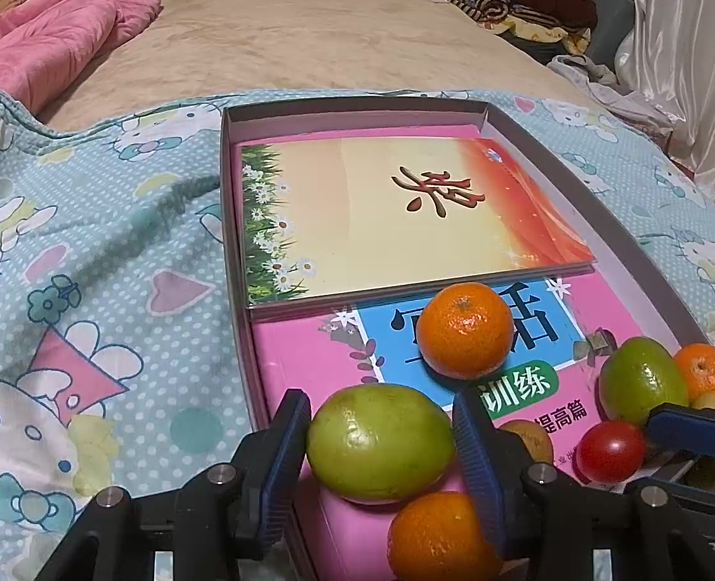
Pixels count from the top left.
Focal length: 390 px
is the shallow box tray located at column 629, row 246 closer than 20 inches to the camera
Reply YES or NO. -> YES
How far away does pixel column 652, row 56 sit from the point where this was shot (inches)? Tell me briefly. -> 42.3 inches from the camera.
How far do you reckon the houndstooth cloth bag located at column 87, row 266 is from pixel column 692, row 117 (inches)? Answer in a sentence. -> I'd need a view that shows the houndstooth cloth bag, and this one doesn't.
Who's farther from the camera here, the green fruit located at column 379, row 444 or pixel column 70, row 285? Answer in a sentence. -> The farther one is pixel column 70, row 285.
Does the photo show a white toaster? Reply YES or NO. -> NO
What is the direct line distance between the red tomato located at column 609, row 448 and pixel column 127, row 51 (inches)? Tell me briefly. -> Roughly 30.1 inches in a straight line.
